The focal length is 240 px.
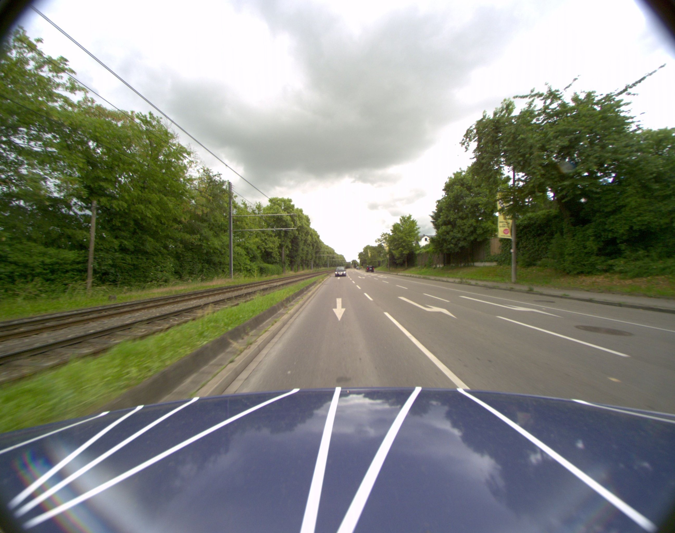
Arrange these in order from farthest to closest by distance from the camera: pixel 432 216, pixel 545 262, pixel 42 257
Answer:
pixel 432 216 → pixel 545 262 → pixel 42 257

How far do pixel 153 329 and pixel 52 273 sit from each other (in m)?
9.93

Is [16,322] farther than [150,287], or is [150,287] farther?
[150,287]

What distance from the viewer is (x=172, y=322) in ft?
27.2

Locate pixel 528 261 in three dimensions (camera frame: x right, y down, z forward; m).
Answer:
(16.23, -0.64, 20.25)

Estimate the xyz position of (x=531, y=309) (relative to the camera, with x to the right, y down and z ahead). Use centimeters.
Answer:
(688, 142, 846)

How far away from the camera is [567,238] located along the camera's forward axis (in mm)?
15113

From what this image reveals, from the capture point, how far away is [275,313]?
733cm

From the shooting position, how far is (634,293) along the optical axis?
34.5 ft

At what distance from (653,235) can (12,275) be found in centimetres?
3029

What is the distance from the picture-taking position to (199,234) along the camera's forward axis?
22.0m

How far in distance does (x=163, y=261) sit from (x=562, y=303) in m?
24.7

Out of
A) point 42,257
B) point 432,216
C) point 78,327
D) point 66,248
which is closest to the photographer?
point 78,327

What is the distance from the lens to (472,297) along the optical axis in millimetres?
11333

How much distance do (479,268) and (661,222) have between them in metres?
14.8

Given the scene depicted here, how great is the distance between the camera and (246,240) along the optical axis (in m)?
33.8

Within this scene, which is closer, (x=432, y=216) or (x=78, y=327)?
(x=78, y=327)

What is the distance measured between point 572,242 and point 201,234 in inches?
1117

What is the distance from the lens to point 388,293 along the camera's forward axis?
1336cm

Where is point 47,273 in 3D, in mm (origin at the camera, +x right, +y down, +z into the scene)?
(-13644, 204, 11106)

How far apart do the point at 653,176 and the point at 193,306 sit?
24136 millimetres

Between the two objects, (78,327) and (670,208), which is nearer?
(78,327)

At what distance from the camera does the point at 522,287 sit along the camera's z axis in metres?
15.3
